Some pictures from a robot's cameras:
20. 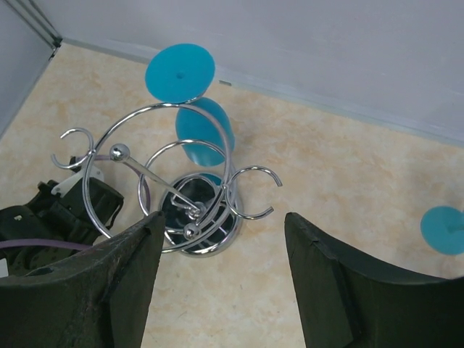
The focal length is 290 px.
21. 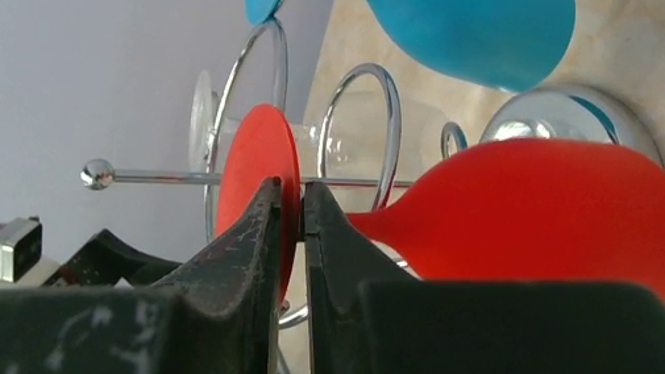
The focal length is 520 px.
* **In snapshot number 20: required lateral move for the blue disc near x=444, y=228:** right
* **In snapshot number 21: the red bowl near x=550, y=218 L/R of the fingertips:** right
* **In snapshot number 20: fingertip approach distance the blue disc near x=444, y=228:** 5.3 inches
